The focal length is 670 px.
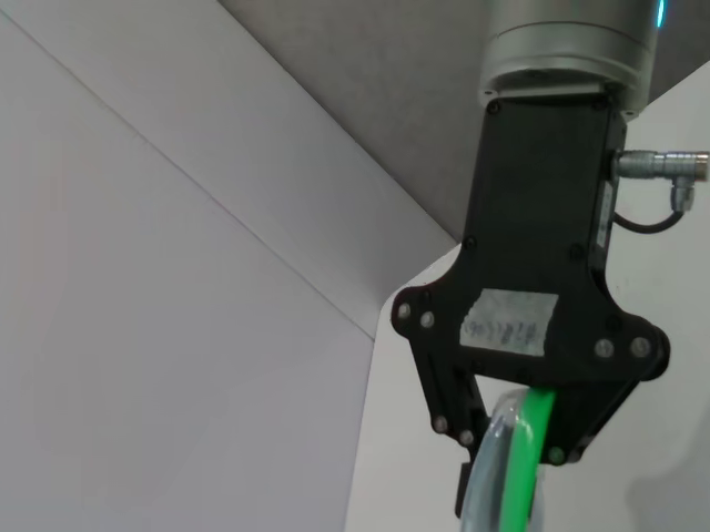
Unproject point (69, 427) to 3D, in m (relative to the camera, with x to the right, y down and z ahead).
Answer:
(-0.158, 0.090, 0.387)

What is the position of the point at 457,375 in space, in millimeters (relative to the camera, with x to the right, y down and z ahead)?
(25, 24, 155)

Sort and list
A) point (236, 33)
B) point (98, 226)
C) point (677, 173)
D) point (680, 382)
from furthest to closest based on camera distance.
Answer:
point (236, 33), point (98, 226), point (680, 382), point (677, 173)

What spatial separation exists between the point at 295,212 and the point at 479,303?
437 millimetres

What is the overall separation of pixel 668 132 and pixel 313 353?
0.966 feet

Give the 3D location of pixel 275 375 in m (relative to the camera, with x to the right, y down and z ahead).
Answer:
(-0.053, 0.078, 0.497)

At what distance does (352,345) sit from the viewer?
56.0cm

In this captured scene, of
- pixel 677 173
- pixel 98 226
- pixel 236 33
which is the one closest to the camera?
pixel 677 173

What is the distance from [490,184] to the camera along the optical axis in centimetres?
15.5

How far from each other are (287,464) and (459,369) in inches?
13.53

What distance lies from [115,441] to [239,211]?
0.681ft

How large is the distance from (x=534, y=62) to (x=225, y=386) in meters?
0.363

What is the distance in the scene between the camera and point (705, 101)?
34.6 centimetres

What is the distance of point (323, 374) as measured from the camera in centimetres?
52.7

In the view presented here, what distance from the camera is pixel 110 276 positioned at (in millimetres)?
441

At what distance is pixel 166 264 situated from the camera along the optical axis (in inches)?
18.63

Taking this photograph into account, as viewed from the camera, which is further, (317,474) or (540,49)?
(317,474)

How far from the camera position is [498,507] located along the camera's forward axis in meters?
0.135

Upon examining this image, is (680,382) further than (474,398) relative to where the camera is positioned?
Yes

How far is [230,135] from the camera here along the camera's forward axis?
0.565m

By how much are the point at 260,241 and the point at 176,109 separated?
123 mm

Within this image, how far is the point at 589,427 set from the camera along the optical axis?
14.2 centimetres

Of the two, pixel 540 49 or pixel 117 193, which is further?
pixel 117 193
